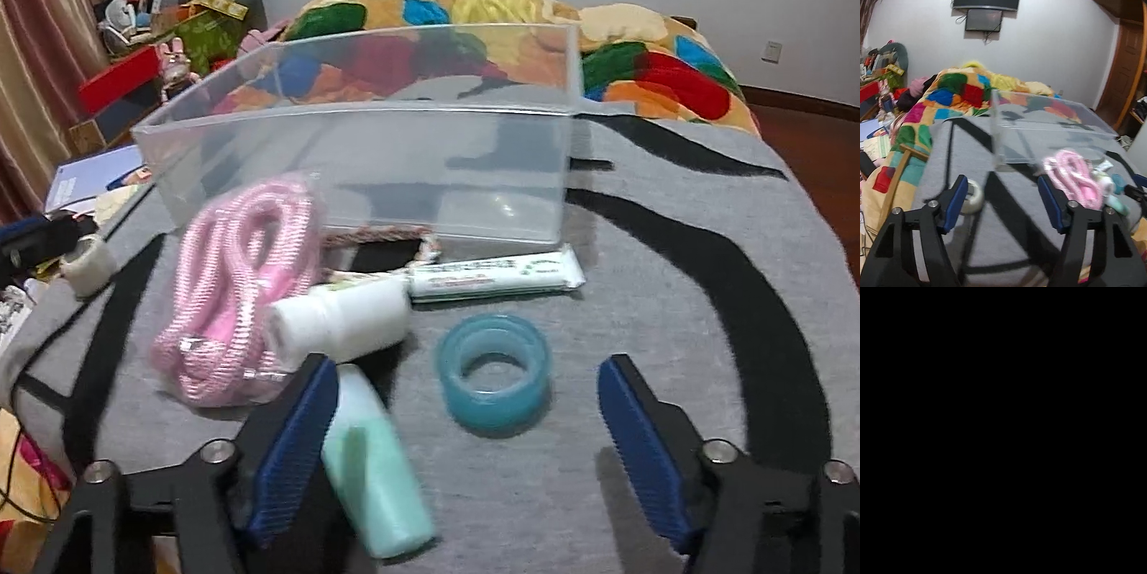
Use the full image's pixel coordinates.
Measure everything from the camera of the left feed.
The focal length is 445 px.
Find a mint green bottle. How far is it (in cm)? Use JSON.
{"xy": [378, 486], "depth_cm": 11.6}
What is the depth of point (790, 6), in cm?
125.6
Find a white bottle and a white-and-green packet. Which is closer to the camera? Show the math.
White bottle: pixel (342, 324), depth ≈ 14.5 cm
White-and-green packet: pixel (496, 273), depth ≈ 18.5 cm
Compare the depths: 14.5 < 18.5
Closer to the camera: white bottle
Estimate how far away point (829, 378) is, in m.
0.13
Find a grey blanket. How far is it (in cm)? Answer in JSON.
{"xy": [654, 277], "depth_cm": 18.7}
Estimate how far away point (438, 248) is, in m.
0.21
